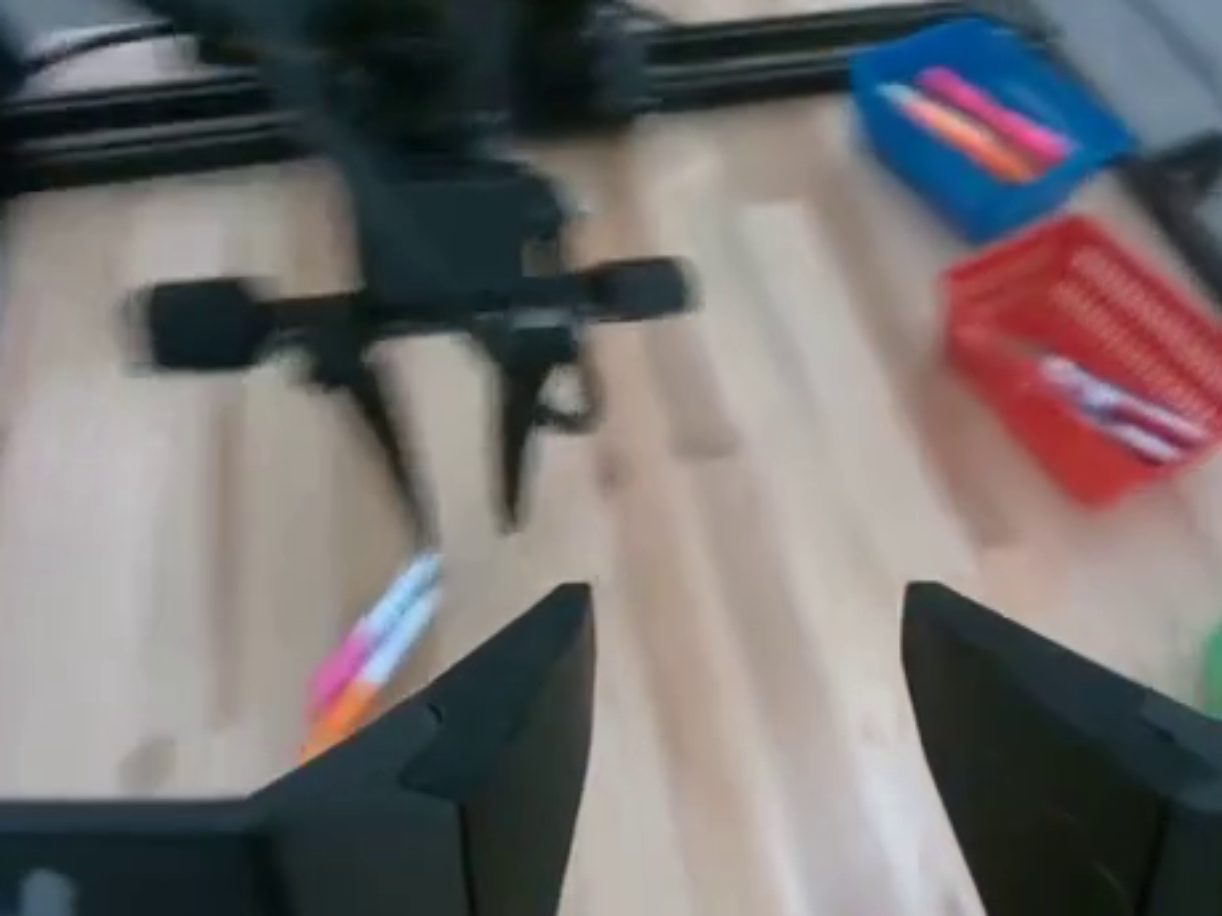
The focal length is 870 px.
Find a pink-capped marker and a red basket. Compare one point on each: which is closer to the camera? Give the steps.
Pink-capped marker: pixel (416, 579), depth ≈ 40.8 cm
Red basket: pixel (1055, 296), depth ≈ 52.0 cm
Comparison: 40.8 < 52.0
Closer to the camera: pink-capped marker
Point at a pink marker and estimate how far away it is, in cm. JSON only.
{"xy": [943, 83], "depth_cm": 59.2}
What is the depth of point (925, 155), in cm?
54.9
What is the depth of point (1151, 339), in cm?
47.9
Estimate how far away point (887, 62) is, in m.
0.579
